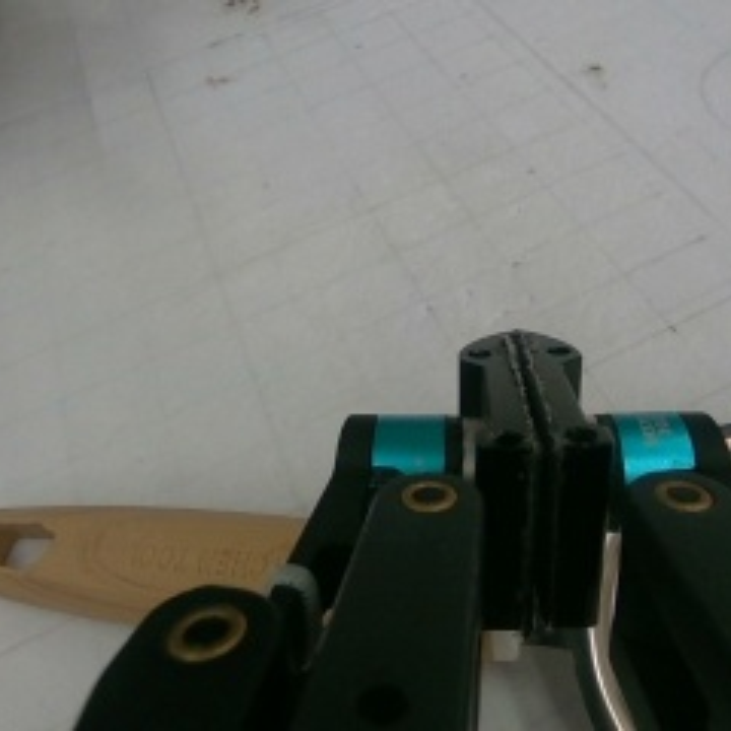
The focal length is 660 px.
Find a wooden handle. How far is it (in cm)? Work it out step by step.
Pixel: (123, 555)
Edges: (118, 619), (123, 509)
Apparent size = sqrt((123 - 118)^2 + (619 - 509)^2) = 110 px
Physical size ≈ 2.1 cm
Depth = focal length * physical size / apparent size = 660 * 2.1 / 110 = 12.6 cm
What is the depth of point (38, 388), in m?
0.177
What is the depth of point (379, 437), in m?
0.085
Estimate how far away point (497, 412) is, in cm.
8.2
